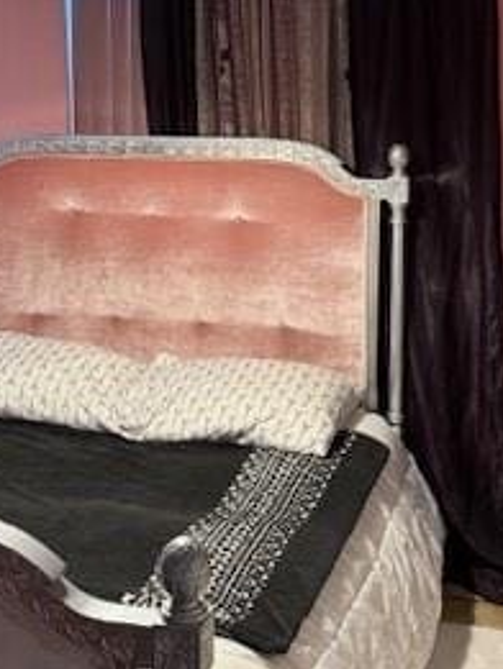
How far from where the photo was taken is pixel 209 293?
3578mm

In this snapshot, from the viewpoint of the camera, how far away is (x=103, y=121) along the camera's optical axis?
12.3 ft

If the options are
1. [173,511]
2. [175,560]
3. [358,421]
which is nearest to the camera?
[175,560]

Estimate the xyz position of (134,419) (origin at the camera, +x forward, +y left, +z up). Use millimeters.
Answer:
(3240, 307, -219)

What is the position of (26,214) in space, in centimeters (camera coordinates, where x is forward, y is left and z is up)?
(370, 68, 37)

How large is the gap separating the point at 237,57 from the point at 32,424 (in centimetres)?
122

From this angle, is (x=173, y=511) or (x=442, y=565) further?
(x=442, y=565)

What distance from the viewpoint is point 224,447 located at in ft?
10.3

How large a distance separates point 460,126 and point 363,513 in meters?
1.18

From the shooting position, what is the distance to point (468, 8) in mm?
3358

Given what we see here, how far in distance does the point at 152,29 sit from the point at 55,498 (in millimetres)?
1483

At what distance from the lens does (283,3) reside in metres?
3.50

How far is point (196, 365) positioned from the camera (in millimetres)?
3376

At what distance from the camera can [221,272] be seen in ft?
11.7

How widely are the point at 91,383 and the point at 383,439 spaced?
31.9 inches

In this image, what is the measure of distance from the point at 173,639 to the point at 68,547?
43.1 inches

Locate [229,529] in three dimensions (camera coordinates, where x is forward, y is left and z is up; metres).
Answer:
(2.64, 0.05, -0.41)

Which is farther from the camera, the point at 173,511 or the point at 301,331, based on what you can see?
the point at 301,331

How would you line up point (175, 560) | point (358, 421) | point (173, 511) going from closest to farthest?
1. point (175, 560)
2. point (173, 511)
3. point (358, 421)

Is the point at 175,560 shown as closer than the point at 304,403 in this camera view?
Yes

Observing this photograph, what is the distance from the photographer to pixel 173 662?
1493 mm

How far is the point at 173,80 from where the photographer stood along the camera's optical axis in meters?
3.59

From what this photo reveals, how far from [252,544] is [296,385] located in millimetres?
770
